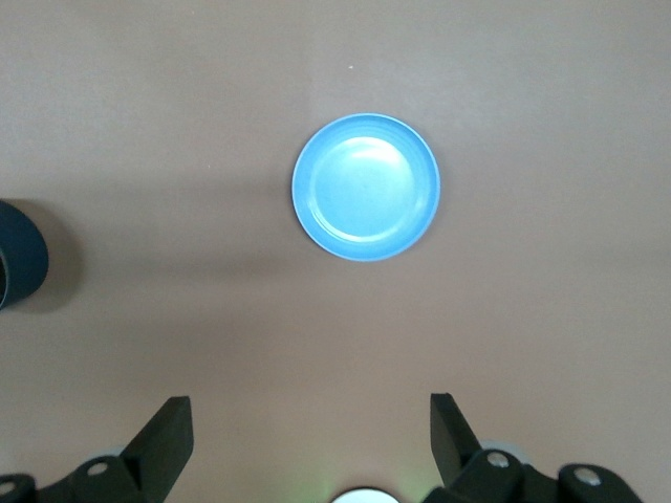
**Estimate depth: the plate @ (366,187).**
~55.6 cm

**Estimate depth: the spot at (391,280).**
~60.0 cm

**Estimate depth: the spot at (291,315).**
~61.6 cm

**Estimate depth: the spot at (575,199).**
~56.4 cm

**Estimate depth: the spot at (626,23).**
~50.5 cm

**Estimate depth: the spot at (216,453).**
~68.5 cm

